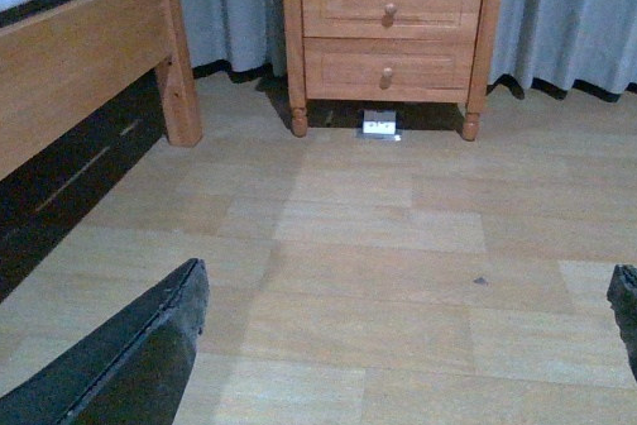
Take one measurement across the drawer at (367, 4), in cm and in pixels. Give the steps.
Actual size ≈ 37.4 cm
Endpoints: (303, 3), (480, 6)
Size in pixels = √((480 - 303)² + (6 - 3)²) = 177 px
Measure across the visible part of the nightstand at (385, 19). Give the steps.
Actual size ≈ 44.7 cm
Endpoints: (286, 18), (496, 22)
Size in pixels = √((496 - 286)² + (22 - 18)²) = 210 px
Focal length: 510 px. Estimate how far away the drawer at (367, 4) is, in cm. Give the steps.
Depth = focal length × actual size / size in pixels = 510 × 37.4 / 177 = 107.8 cm
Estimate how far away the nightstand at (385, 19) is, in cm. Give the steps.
Depth = focal length × actual size / size in pixels = 510 × 44.7 / 210 = 108.6 cm
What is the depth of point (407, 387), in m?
0.657
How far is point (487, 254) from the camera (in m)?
0.886
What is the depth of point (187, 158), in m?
1.164
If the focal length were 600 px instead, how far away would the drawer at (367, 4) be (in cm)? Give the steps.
Depth = focal length × actual size / size in pixels = 600 × 37.4 / 177 = 126.8 cm
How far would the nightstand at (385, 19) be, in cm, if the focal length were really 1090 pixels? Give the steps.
Depth = focal length × actual size / size in pixels = 1090 × 44.7 / 210 = 232.0 cm
